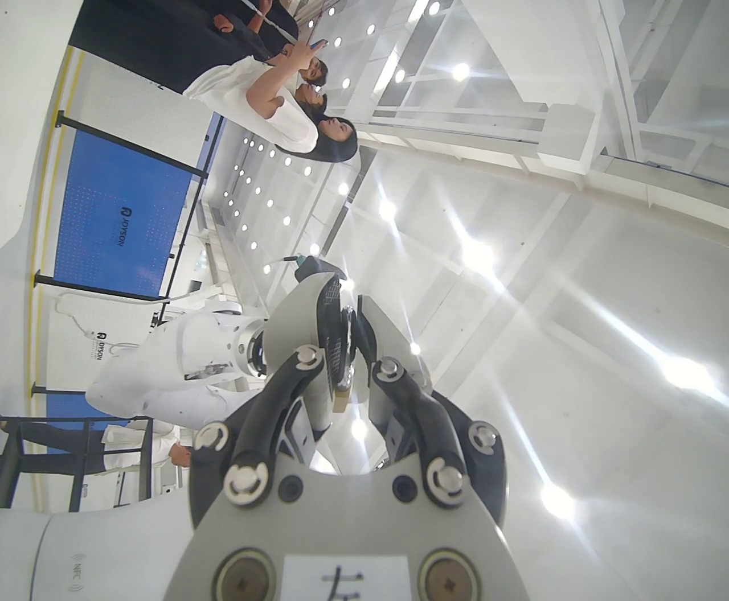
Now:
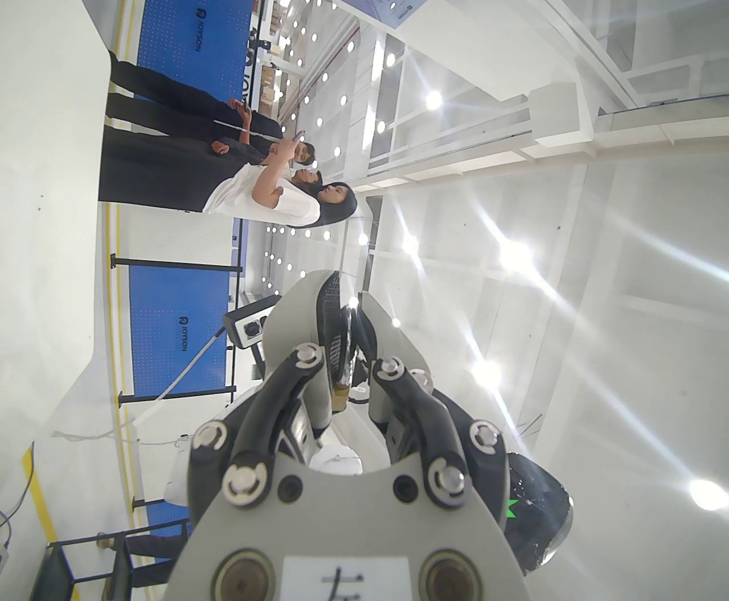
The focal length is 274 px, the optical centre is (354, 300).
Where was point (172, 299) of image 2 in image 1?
[118, 184]
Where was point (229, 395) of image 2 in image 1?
[161, 305]
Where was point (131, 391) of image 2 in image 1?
[50, 273]
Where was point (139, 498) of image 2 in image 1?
[40, 385]
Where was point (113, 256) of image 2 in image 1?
[60, 113]
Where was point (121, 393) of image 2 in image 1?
[38, 272]
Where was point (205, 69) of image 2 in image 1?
out of view
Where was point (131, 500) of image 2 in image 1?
[31, 385]
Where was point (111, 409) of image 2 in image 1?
[25, 287]
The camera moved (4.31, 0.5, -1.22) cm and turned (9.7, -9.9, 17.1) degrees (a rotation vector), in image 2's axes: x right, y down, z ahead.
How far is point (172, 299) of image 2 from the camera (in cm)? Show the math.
In image 1: (118, 184)
Lens distortion: too large to triangulate
Depth by eye ≈ 279.2 cm
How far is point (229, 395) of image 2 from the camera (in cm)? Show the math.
In image 1: (161, 305)
Lens distortion: small
Corrected for the turn = (161, 305) rotated by (-9.7, 9.9, -17.1) degrees = (235, 395)
Parallax in x = 235 - 229 = 6 px, too small to triangulate
Depth by eye ≈ 339.2 cm
